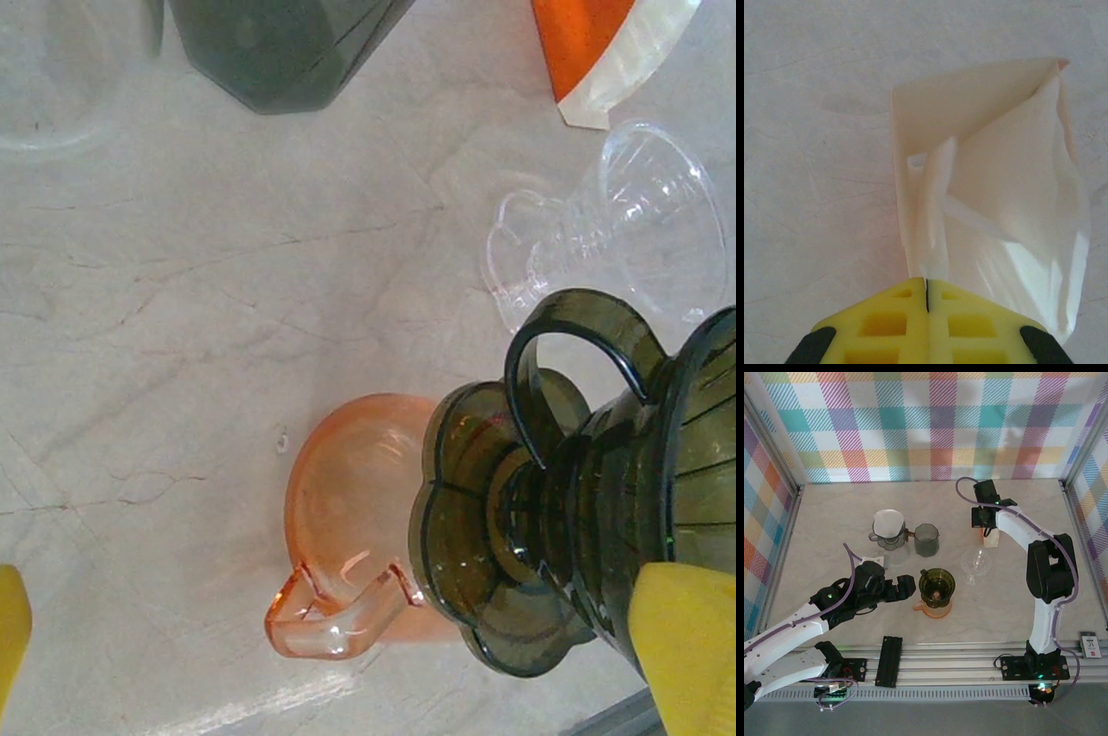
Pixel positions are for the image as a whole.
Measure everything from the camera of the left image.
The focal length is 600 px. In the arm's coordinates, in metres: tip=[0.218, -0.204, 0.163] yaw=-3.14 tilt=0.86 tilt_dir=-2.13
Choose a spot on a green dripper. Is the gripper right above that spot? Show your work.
Green dripper: pixel (640, 491)
Spot straight below the gripper: (110, 554)
Gap right in the image ~ 0.060 m
Gap up in the image ~ 0.016 m
Image right, in the arm's axes = (cos(yaw), sin(yaw)) = (cos(-3.14), sin(-3.14)) = (-1.000, -0.002)
Image up, in the arm's axes = (-sin(yaw), cos(yaw)) = (0.002, -1.000)
Move = gap right * image right + gap up * image up = 0.060 * (-1.000, -0.002) + 0.016 * (0.002, -1.000) = (-0.060, -0.016) m
Goal = tip + move = (0.218, -0.204) + (-0.060, -0.016) = (0.158, -0.220) m
Length of the move = sqrt((-0.060)**2 + (-0.016)**2) = 0.062 m
Lined up (within 0.02 m)? 0.062 >= 0.02, so no
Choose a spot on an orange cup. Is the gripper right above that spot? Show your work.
Orange cup: pixel (356, 523)
Spot straight below the gripper: (110, 554)
Gap right in the image ~ 0.102 m
Gap up in the image ~ 0.010 m
Image right, in the arm's axes = (cos(yaw), sin(yaw)) = (cos(-3.14), sin(-3.14)) = (-1.000, -0.002)
Image up, in the arm's axes = (-sin(yaw), cos(yaw)) = (0.002, -1.000)
Move = gap right * image right + gap up * image up = 0.102 * (-1.000, -0.002) + 0.010 * (0.002, -1.000) = (-0.102, -0.010) m
Goal = tip + move = (0.218, -0.204) + (-0.102, -0.010) = (0.116, -0.214) m
Length of the move = sqrt((-0.102)**2 + (-0.010)**2) = 0.102 m
Lined up (within 0.02 m)? 0.102 >= 0.02, so no
